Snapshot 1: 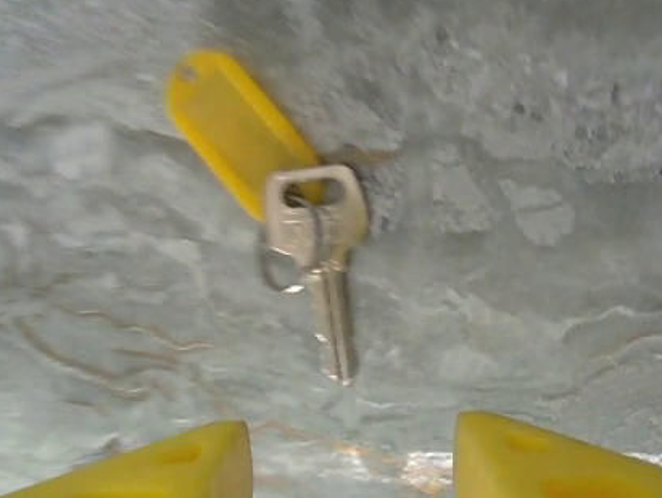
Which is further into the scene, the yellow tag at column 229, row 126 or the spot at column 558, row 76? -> yellow tag at column 229, row 126
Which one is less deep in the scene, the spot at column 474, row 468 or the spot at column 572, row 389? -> spot at column 474, row 468
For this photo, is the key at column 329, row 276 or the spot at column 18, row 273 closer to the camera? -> key at column 329, row 276
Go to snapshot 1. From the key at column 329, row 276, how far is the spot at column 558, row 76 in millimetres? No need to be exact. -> 68
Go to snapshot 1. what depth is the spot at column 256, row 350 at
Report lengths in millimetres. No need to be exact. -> 165
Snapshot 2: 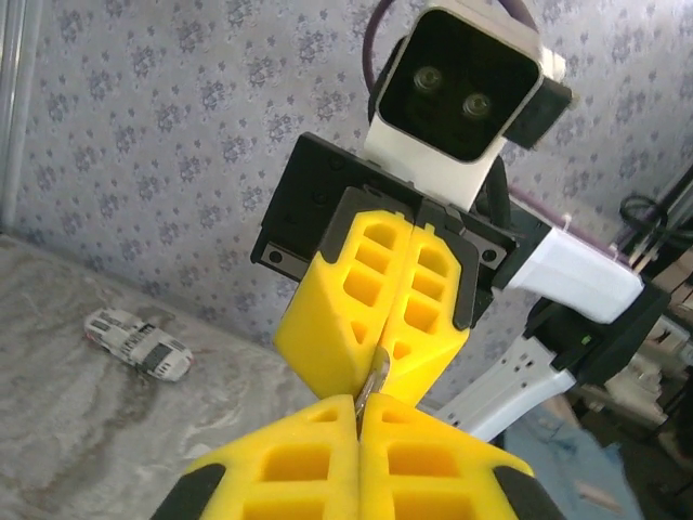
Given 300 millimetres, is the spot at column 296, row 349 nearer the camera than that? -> yes
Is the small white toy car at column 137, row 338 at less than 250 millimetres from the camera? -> no
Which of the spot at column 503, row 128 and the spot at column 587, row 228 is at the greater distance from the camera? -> spot at column 587, row 228
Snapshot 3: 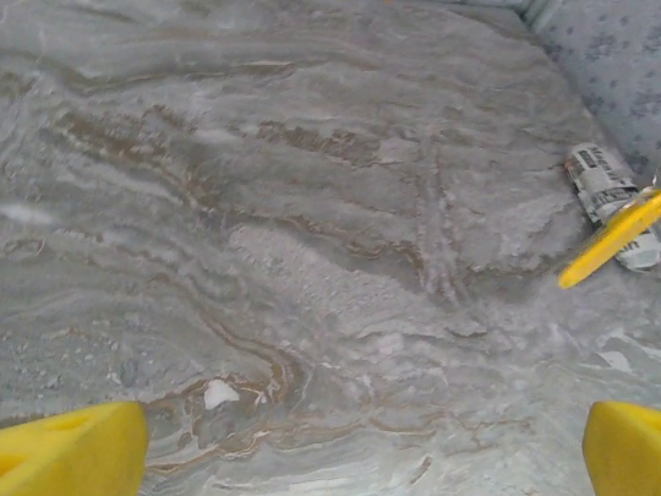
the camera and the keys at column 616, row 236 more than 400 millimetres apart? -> no
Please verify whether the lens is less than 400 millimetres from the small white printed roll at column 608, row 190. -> no
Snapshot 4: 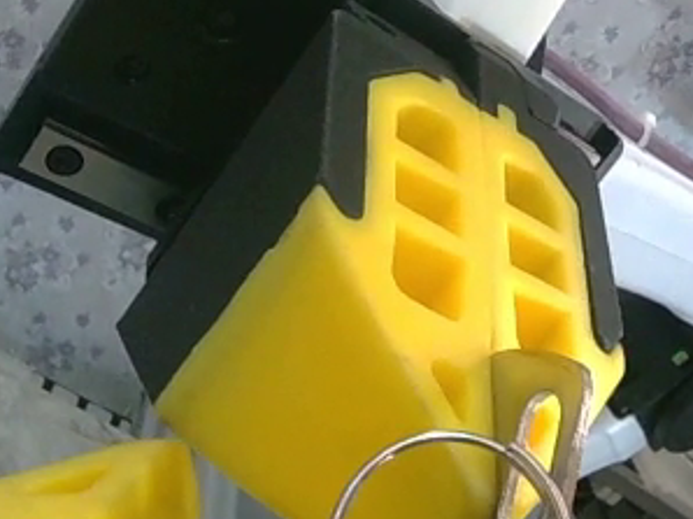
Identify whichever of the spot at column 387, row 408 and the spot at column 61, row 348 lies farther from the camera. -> spot at column 61, row 348
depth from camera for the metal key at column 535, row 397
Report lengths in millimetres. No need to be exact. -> 97
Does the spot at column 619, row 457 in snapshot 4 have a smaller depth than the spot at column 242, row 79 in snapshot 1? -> no
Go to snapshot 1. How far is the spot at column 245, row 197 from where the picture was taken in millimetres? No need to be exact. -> 155
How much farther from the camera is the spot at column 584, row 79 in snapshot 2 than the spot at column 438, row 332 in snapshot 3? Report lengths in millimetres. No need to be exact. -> 226
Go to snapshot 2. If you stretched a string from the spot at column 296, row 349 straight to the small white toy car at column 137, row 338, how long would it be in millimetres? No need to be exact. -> 571
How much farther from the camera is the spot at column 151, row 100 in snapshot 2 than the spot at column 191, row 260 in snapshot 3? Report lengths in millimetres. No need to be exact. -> 322
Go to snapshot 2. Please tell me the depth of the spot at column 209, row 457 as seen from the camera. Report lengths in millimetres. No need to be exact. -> 65
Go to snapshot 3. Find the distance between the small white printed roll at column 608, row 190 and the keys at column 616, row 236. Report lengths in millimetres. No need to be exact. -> 407
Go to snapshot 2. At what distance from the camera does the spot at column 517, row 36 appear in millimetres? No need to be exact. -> 129
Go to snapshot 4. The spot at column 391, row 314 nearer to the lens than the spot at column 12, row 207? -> yes
